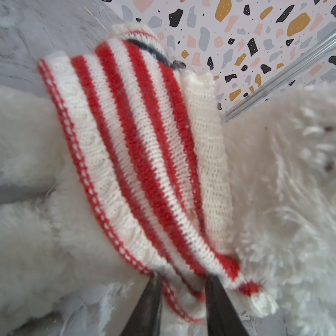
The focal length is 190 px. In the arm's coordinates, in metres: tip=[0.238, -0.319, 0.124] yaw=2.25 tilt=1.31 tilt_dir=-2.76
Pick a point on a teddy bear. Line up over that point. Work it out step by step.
Teddy bear: at (325, 204)
Going straight down, the gripper lands at: (181, 285)
Gap right in the picture ≈ -0.001 m
Gap up in the picture ≈ 0.014 m
Picture right, in the arm's axes = (cos(yaw), sin(yaw)) = (cos(2.25), sin(2.25)) = (-0.628, 0.778)
Picture up, in the arm's axes = (-sin(yaw), cos(yaw)) = (-0.778, -0.628)
Move = gap right × picture right + gap up × picture up = -0.001 × (-0.628, 0.778) + 0.014 × (-0.778, -0.628) = (-0.010, -0.010) m
New position = tip + move = (0.238, -0.319) + (-0.010, -0.010) = (0.228, -0.329) m
Length of the move = √((-0.010)² + (-0.010)²) = 0.014 m
Lined up already (within 0.02 m)? 0.014 < 0.02, so yes
